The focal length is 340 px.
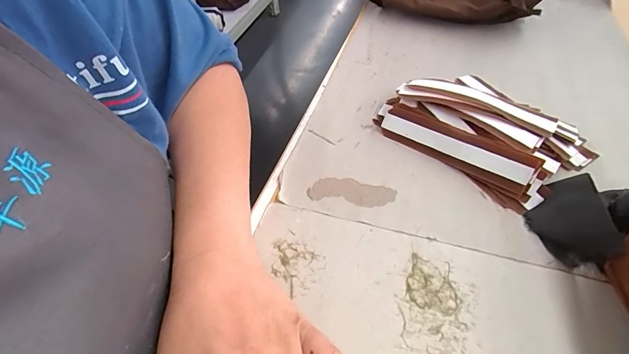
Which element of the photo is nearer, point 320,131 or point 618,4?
point 320,131

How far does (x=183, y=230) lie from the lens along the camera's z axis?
228mm

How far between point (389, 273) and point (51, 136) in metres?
0.22

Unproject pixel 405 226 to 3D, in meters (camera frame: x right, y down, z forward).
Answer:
(0.075, 0.041, 0.281)

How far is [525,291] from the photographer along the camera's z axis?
242 millimetres

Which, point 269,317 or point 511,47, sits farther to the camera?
point 511,47

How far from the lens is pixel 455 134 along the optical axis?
31.9 cm

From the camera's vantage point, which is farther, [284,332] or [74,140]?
[284,332]

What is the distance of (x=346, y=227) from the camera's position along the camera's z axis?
28.3 cm

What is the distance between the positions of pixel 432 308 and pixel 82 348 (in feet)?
0.66

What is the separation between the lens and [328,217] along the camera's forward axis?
11.44 inches

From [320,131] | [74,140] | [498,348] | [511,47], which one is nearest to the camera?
[74,140]

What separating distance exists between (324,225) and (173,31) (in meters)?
0.19

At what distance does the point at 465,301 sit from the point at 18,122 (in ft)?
0.89

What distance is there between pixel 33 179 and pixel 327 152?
0.24 meters

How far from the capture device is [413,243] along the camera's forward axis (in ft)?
0.90

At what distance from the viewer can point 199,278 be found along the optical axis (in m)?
0.21

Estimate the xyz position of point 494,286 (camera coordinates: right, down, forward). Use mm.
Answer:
(129, 78, 246)

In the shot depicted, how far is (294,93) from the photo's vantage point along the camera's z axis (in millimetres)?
2135

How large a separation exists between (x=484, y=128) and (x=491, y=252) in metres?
0.12

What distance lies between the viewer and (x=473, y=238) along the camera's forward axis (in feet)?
0.89

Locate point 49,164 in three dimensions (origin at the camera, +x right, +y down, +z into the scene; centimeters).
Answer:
(-11.6, -0.6, 15.0)

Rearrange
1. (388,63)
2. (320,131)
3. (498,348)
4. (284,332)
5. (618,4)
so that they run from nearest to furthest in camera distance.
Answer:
(284,332), (498,348), (320,131), (388,63), (618,4)
